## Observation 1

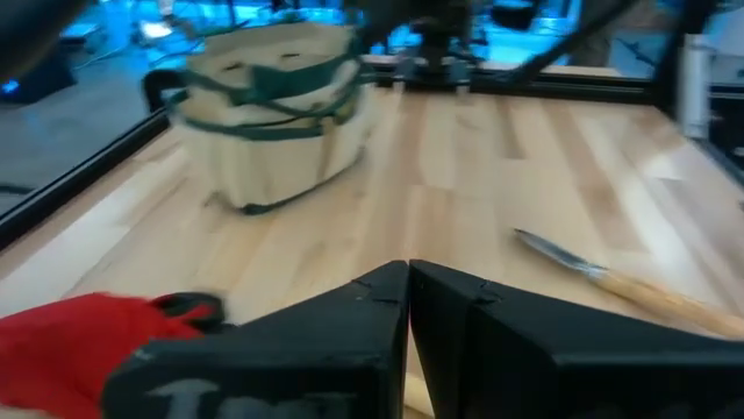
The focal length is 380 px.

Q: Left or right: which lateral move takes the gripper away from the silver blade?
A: Left.
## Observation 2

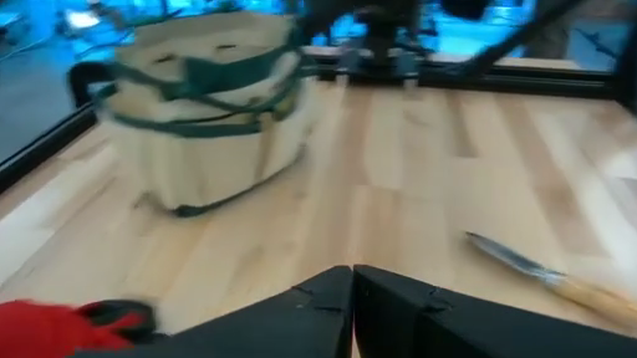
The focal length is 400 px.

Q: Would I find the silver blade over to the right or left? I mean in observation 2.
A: Right.
